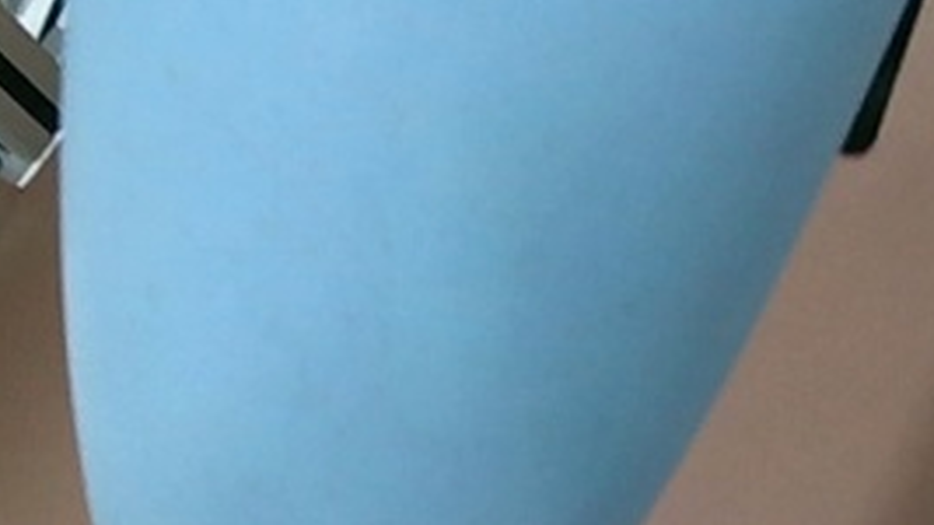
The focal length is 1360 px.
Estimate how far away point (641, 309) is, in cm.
13.4
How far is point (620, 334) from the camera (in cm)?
13.4
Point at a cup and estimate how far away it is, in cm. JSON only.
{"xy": [439, 117], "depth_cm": 11.9}
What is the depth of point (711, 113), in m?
0.123
